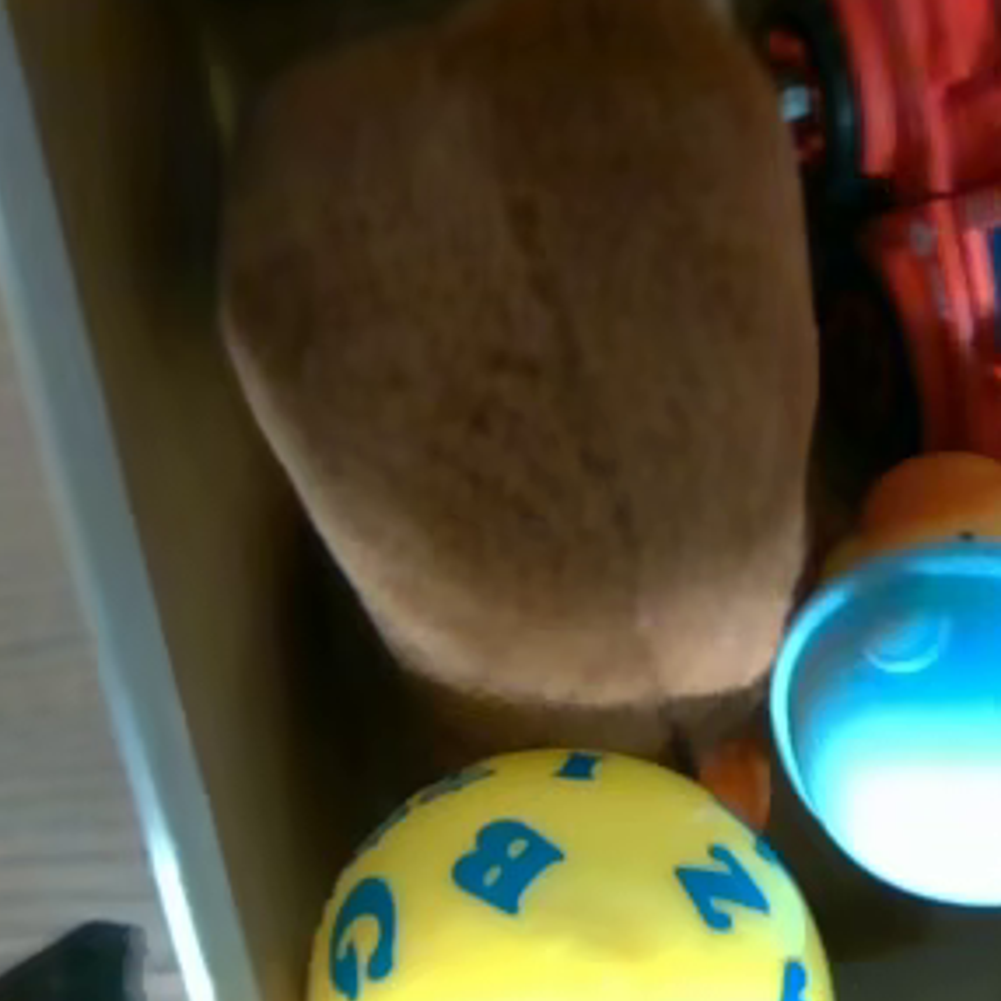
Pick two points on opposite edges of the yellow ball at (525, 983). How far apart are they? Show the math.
True size ≈ 5.9 cm
Edges: (309, 983), (827, 983)
Apparent size = 827 - 309 = 518 px
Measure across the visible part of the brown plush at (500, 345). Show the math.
True size ≈ 6.4 cm
Edges: (241, 372), (809, 313)
Apparent size = √((809 - 241)² + (372 - 313)²) = 571 px
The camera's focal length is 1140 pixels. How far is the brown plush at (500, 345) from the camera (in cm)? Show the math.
Distance from the camera = focal length · true size / apparent size = 1140 · 6.4 / 571 = 12.8 cm
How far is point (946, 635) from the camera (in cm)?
13.2
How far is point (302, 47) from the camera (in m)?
0.19
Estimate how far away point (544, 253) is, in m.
0.12
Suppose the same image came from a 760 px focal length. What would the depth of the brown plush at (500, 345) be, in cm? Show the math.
Distance from the camera = focal length · true size / apparent size = 760 · 6.4 / 571 = 8.5 cm
